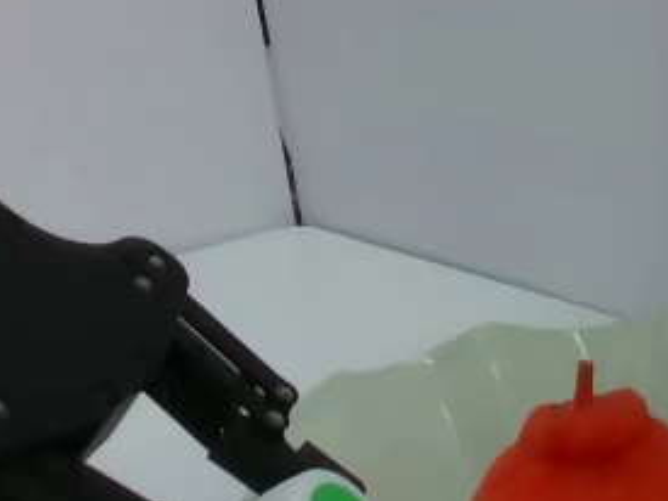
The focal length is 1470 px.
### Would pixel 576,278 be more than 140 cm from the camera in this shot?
no

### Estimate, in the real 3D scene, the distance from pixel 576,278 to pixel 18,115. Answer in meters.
approx 0.362 m

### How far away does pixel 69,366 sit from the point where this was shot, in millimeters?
It's roughly 292 mm from the lens.

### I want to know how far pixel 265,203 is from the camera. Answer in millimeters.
I'd estimate 996 mm.

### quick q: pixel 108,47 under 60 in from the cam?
yes

